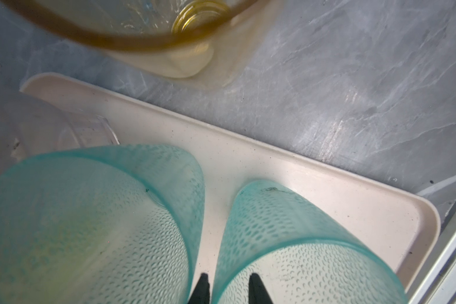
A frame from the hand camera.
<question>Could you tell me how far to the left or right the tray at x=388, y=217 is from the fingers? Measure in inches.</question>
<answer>right by 6.1</answer>
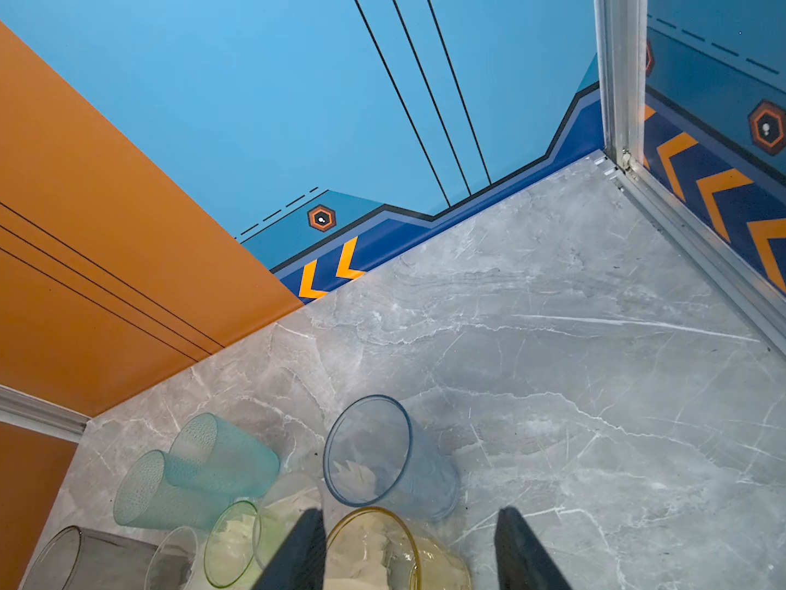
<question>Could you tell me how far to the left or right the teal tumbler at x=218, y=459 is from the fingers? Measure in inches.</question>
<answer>left by 8.7</answer>
